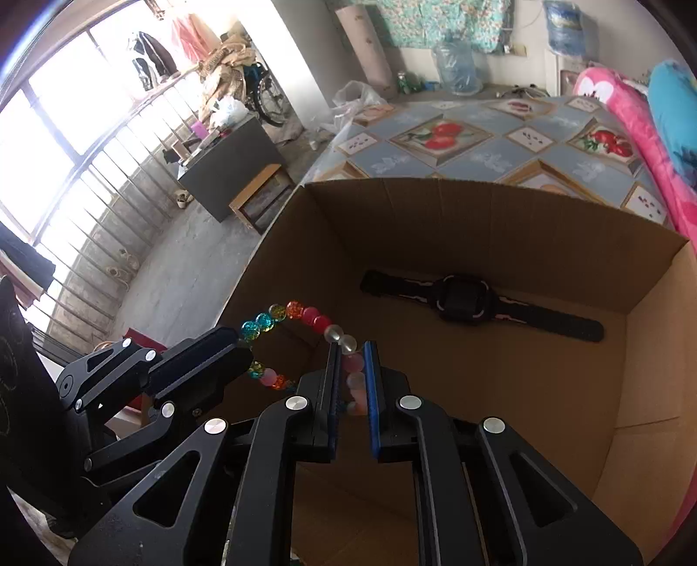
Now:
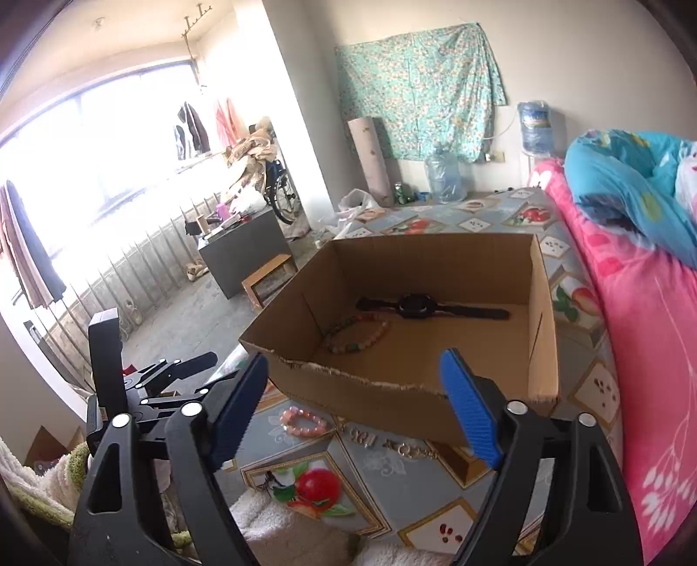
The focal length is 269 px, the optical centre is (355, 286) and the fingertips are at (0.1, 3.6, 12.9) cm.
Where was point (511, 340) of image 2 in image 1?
[603, 380]
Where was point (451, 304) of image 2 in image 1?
[519, 300]
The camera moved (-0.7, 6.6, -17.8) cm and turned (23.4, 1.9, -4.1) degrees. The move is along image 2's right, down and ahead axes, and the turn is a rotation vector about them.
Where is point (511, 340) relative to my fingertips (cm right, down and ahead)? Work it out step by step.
Match in image 1: (603, 380)
Lens distortion: too large to triangulate
Depth ≈ 25.9 cm
Right of the camera ≈ 17.3 cm
Down from the camera ≈ 6.1 cm
Offset = (right, down, depth) - fingertips = (17.3, 6.1, 25.9) - (0.1, 3.6, 12.9) = (17.2, 2.5, 13.0) cm
If I closed now, would that point be between the fingertips? no
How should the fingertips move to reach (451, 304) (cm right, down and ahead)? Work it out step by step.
Match in image 1: (519, 300)
Lens distortion: noticeable, but triangulation still works here
Corrected for the turn = (519, 300) rotated by (-23.4, -1.9, 4.1) degrees = (520, 431)
Parallax in y = 431 - 304 = 127 px
Pixels from centre = 431 - 286 = 145 px
Depth = (focal length · move down - pixels from centre · move ahead) / parallax = (269 · 6.6 - 145 · (-17.8)) / 127 = (1775.4 - (-2581)) / 127 = 4356.4 / 127 = 34.3 cm
Right of the camera ≈ 12.8 cm
Down from the camera ≈ 2.4 cm
Offset = (right, down, depth) - fingertips = (12.8, 2.4, 34.3) - (0.1, 3.6, 12.9) = (12.7, -1.2, 21.4) cm
If I closed now, would that point be between the fingertips? no
